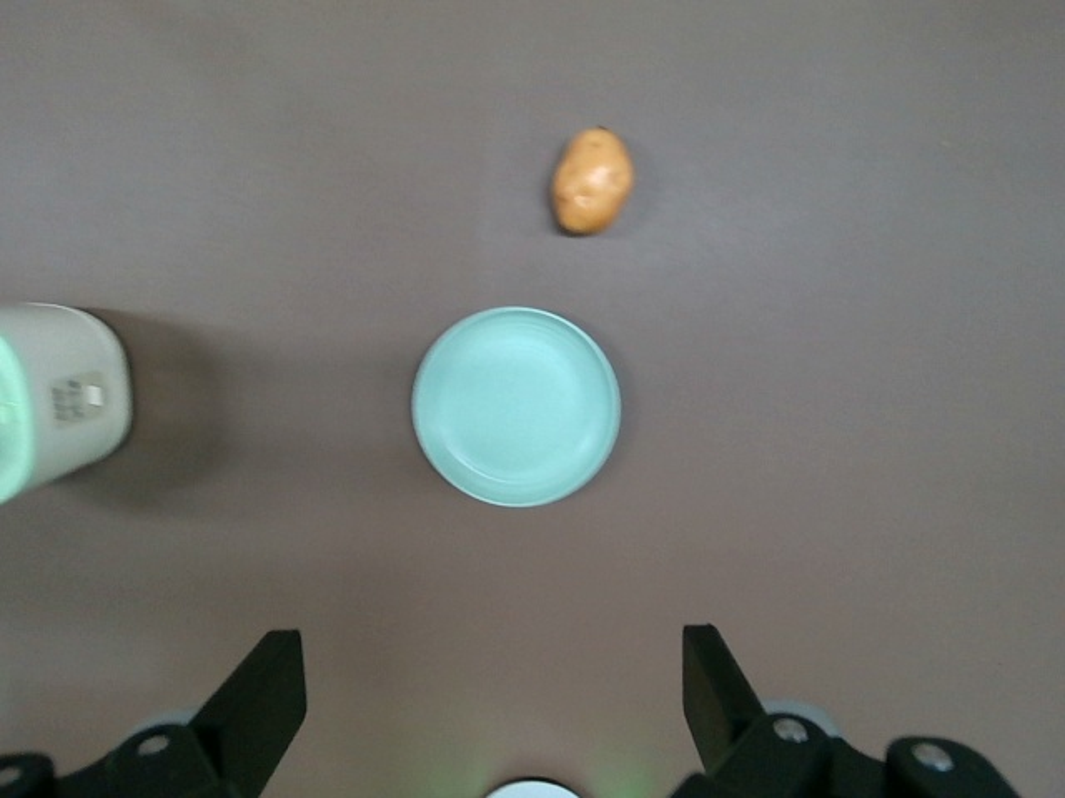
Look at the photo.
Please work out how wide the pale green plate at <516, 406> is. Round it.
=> The pale green plate at <516, 406>: about 20 cm.
